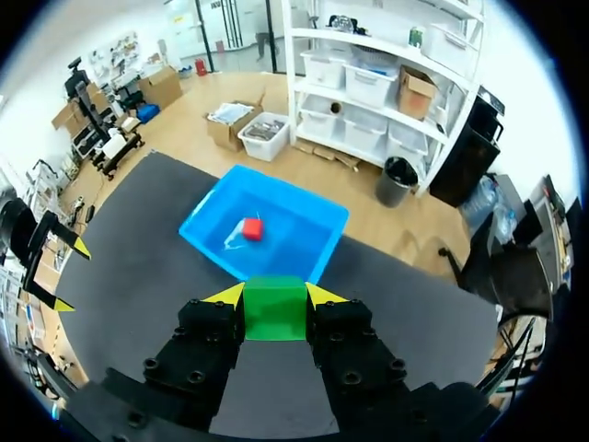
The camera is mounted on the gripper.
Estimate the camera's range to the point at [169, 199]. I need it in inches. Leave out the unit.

16.2

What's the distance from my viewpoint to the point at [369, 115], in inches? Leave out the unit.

45.1

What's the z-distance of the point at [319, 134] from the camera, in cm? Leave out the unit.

136.3

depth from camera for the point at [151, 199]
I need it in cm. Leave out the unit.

41.4

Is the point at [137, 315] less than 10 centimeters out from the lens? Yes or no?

No.

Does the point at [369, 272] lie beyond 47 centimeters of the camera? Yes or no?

No.

